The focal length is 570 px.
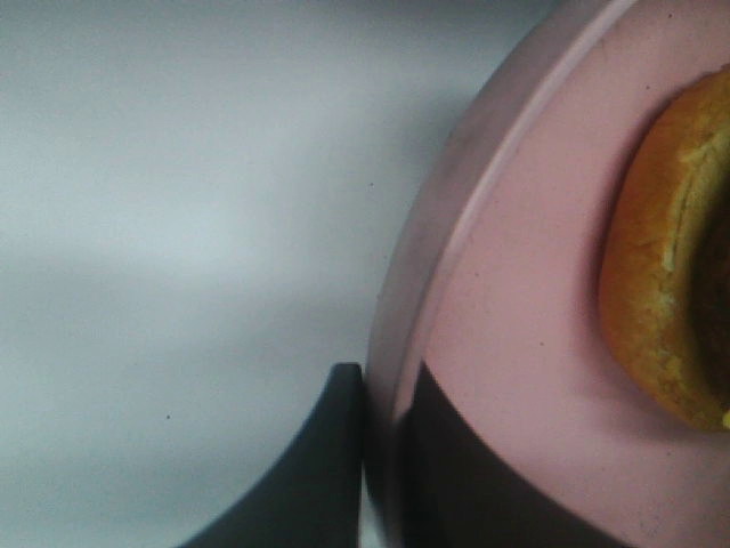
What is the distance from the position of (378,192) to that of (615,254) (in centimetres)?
12.1

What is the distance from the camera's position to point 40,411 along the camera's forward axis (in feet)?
0.604

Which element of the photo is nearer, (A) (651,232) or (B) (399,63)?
(A) (651,232)

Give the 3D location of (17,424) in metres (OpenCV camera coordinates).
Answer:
(-0.109, 0.054, 0.181)

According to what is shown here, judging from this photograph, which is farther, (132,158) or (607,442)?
(132,158)

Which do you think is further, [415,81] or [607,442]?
[415,81]

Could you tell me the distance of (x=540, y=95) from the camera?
0.269 feet

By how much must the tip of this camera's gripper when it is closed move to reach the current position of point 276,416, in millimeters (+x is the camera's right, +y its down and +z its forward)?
(-36, 34, 109)

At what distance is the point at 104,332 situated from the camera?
191mm

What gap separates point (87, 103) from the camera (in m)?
0.180

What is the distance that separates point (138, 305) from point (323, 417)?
127 mm

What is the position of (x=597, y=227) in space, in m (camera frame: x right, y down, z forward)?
(0.055, -0.006, 0.135)

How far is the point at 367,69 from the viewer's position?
0.228 m

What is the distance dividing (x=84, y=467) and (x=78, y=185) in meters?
0.094

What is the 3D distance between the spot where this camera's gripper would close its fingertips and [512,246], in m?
0.046

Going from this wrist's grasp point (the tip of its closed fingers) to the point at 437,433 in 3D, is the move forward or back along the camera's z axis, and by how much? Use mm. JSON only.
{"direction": "back", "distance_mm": 33}

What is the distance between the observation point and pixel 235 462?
223 mm

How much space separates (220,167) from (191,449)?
0.104 metres

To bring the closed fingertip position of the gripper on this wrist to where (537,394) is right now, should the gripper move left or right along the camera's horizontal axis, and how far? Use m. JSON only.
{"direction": "right", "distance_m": 0.041}

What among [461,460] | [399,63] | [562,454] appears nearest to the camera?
[461,460]

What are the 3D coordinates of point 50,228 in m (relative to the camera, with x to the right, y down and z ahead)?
(-0.099, -0.008, 0.180)

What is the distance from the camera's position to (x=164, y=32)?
0.616ft

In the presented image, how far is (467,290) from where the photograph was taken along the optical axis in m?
0.120

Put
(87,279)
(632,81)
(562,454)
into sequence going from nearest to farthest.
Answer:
(632,81), (562,454), (87,279)

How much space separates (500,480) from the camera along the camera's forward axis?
0.077 m

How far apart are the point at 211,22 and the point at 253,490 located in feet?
0.556

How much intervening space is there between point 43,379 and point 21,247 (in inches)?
1.68
